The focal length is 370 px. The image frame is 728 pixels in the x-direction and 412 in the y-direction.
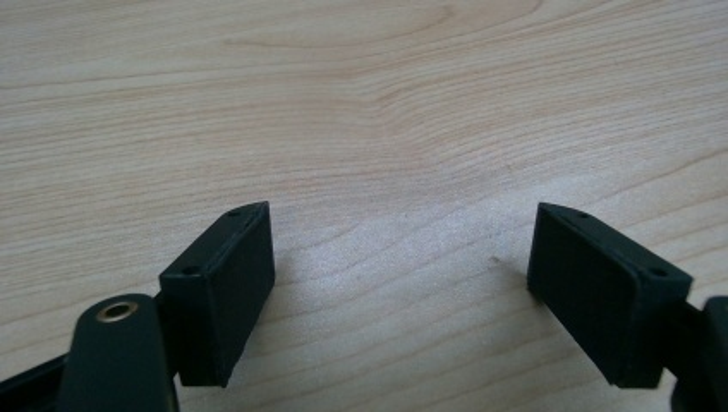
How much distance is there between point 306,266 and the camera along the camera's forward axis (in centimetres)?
10.7

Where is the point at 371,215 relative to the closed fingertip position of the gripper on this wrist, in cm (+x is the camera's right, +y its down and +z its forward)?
(-0.7, -0.5, 0.1)

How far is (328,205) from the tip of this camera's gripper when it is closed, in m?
0.022

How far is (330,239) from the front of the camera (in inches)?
4.37

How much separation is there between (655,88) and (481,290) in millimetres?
110

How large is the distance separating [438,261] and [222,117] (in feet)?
0.298

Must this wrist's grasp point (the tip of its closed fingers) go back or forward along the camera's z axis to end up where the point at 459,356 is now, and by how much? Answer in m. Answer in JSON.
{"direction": "back", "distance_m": 0.018}

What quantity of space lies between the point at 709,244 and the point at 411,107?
3.98 inches

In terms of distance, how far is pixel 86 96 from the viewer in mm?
139

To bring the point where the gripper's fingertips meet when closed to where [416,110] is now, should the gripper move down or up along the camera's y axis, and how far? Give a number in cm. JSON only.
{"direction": "up", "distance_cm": 4.2}

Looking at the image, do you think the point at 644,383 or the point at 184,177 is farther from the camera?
the point at 184,177

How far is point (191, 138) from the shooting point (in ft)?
0.425

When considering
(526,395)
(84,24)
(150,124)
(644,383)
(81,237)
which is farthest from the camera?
(84,24)

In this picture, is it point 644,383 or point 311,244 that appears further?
point 311,244

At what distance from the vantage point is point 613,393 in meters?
0.091

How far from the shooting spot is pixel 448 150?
126 mm

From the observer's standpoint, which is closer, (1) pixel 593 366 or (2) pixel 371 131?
(1) pixel 593 366

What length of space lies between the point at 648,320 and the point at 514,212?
0.057 metres

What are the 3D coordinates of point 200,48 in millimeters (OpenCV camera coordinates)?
(-67, -64, 152)

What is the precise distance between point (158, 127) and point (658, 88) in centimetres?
18.6

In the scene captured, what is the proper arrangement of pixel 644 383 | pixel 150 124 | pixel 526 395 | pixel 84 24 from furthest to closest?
pixel 84 24 → pixel 150 124 → pixel 526 395 → pixel 644 383

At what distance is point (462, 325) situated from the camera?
0.099 meters

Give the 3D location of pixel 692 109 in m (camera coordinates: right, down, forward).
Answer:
(0.120, -0.036, 0.135)

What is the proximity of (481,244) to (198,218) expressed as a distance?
0.086 meters

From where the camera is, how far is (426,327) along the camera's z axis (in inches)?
3.90

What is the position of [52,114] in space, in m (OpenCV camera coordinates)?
(-0.114, -0.034, 0.135)

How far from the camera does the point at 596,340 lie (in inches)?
2.72
